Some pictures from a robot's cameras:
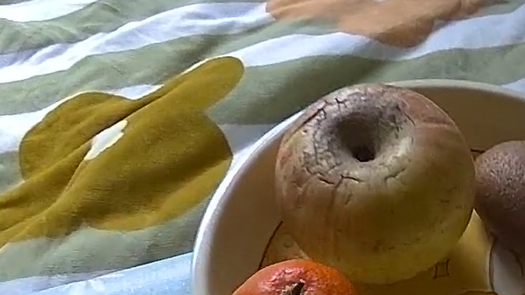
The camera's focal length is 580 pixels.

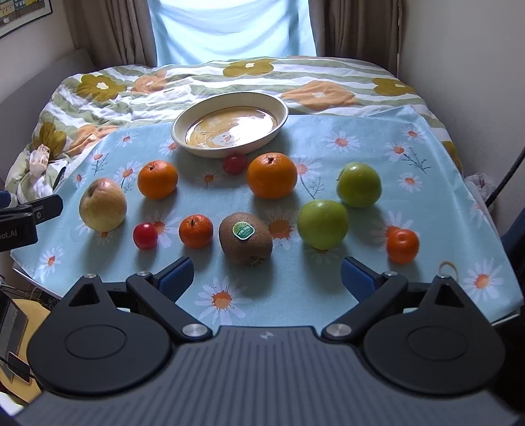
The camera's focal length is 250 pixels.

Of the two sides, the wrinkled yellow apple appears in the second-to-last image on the right.
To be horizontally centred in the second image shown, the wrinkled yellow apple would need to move right.
